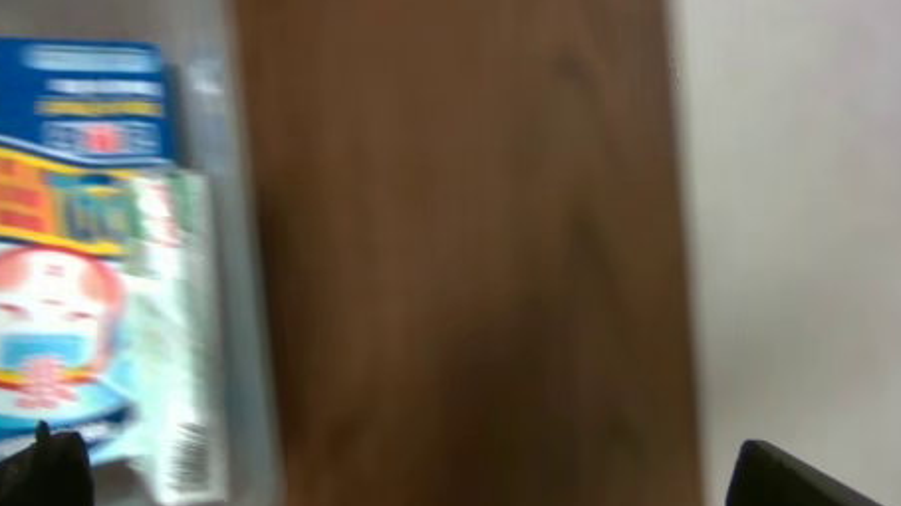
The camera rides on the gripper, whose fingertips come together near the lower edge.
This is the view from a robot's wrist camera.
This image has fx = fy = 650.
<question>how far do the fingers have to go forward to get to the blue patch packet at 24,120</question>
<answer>The blue patch packet at 24,120 is 0.173 m ahead.</answer>
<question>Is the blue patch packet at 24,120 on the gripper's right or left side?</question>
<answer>My answer: left.</answer>
